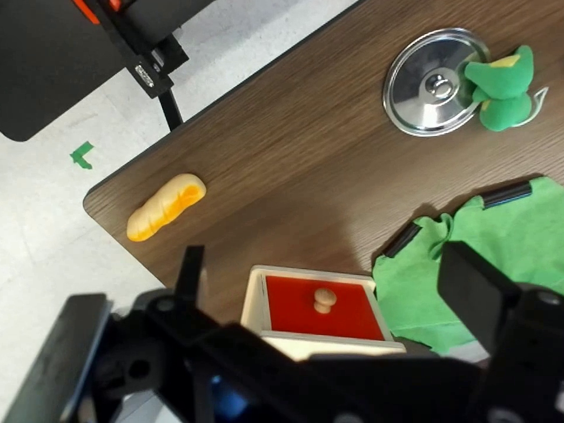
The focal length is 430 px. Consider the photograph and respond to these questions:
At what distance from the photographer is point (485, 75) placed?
1.364 ft

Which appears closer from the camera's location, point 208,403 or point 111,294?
point 208,403

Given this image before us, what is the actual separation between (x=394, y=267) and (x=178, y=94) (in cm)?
85.5

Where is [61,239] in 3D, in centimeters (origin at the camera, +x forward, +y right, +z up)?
(131.3, -69.2, -8.8)

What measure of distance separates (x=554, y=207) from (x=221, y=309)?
40.5 cm

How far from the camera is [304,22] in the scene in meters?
1.095

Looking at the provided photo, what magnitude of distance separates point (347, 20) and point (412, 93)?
96 mm

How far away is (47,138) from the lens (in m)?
1.144

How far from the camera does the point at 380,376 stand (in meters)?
0.090

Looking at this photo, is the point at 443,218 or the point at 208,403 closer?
the point at 208,403

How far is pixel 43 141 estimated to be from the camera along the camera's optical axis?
1147mm

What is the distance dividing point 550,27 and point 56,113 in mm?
465

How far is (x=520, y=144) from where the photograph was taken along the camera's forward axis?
47.7cm

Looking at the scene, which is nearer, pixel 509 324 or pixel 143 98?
pixel 509 324

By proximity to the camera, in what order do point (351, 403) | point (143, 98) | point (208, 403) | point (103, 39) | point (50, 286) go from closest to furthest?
point (351, 403), point (208, 403), point (103, 39), point (143, 98), point (50, 286)

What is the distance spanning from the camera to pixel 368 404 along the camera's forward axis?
7.4cm

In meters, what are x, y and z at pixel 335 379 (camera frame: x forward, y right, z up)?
(0.080, 0.010, -0.031)

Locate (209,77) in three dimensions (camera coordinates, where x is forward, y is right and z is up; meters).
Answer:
(1.145, -0.195, 0.358)

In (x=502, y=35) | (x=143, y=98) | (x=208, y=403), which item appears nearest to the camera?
(x=208, y=403)

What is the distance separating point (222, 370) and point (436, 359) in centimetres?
4.7

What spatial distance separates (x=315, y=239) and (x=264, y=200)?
8.1 cm

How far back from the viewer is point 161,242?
477mm

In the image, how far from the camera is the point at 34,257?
133.3 centimetres
